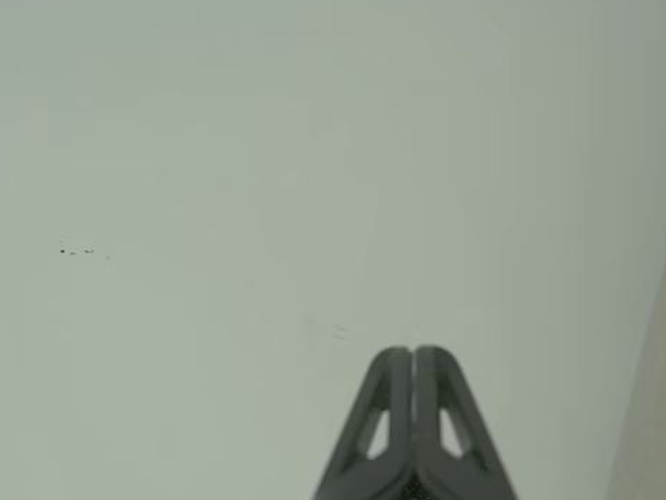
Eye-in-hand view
What's the distance from my viewpoint to the spot at pixel 50,120? Measure in millimetres. Reply in plain English.
627 mm, roughly.
For the spot at pixel 553,58 and the spot at pixel 308,344, whose distance to the camera is larger? Reply in plain English.
That's the spot at pixel 308,344.
What is the distance between the camera and the spot at pixel 391,31? Measure in millimetres. Reply in plain English.
Approximately 553 mm.
I need the actual distance from the spot at pixel 50,120 to the spot at pixel 131,493, not the on-screen one. Measure in millimetres. Reply in plain English.
Best guess: 415 mm.
For this image, determine the depth of the spot at pixel 10,12. Measure in millimetres. Reply in plain English.
Roughly 592 mm from the viewpoint.
nearer the camera? the spot at pixel 551,10 or the spot at pixel 131,493
Reply in plain English.
The nearer one is the spot at pixel 551,10.
